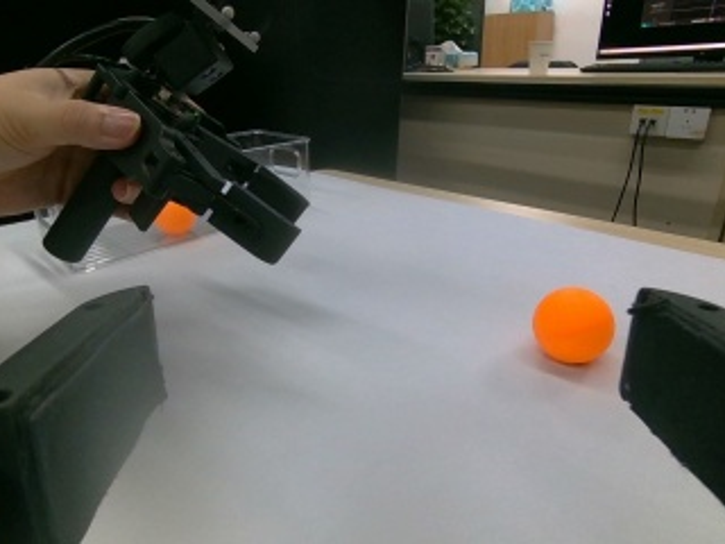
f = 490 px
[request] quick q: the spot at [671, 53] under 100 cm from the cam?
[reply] Nope.
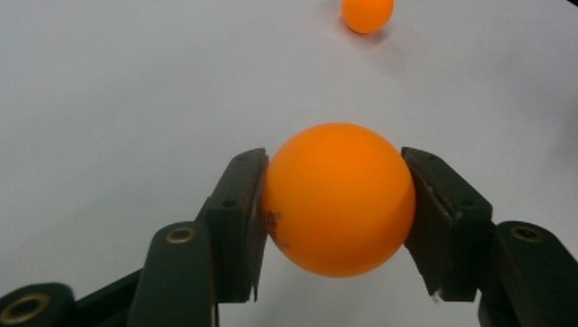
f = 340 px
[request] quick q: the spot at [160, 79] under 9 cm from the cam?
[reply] Nope.
